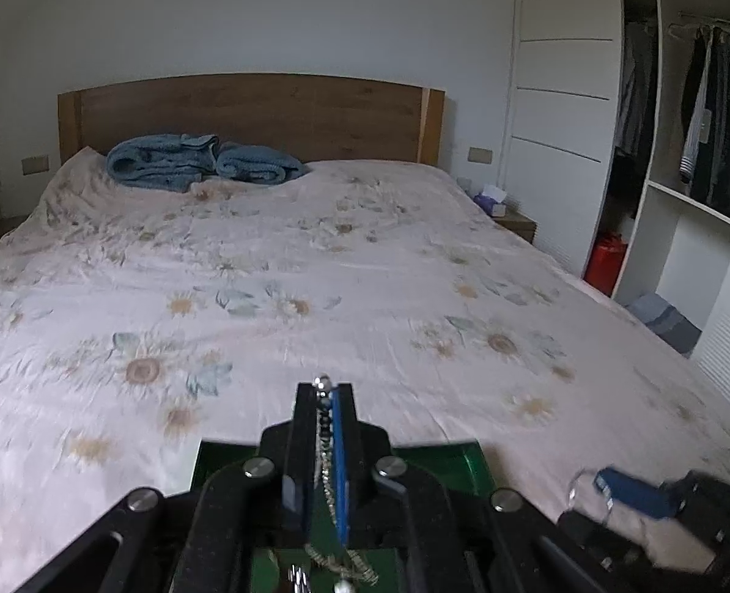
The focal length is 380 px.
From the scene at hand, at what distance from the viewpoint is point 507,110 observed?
1.89 metres

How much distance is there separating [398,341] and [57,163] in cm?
179.5

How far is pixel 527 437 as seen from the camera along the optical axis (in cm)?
43.0

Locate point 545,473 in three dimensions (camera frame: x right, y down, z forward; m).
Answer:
(0.221, 0.209, 0.379)

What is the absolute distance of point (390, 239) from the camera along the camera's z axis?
3.350ft

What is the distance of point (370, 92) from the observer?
1.57 metres

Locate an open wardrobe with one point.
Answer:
[697,128]

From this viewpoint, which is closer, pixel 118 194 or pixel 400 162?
pixel 118 194

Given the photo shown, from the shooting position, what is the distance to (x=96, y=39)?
1.06 meters

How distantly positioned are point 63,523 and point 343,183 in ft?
4.28

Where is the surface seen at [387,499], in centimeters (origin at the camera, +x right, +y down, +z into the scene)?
(0.6, 4.5, 7.5)

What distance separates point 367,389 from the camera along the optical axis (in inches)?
19.26

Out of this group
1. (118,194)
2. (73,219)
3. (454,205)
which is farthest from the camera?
(454,205)

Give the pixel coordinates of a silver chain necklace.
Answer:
(324, 464)

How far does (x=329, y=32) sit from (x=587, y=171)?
4.448 ft

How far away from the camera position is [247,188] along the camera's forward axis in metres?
1.27

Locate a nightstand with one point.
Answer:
(514, 222)

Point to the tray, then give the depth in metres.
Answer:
(471, 461), 0.390 metres

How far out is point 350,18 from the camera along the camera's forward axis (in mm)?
1427

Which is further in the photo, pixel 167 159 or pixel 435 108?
pixel 435 108

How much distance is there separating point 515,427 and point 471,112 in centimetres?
187.0
